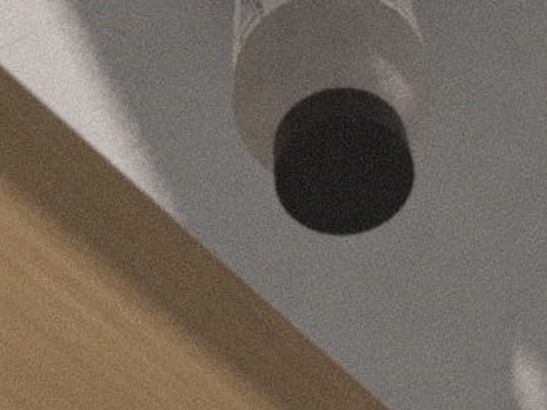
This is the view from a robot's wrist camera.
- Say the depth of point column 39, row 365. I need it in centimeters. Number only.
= 138
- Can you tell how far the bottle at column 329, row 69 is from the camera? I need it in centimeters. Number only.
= 23
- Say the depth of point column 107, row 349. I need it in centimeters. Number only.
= 137
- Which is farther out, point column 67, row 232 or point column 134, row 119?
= point column 67, row 232
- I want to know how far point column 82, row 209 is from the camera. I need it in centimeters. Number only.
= 124
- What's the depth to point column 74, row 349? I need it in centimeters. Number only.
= 137
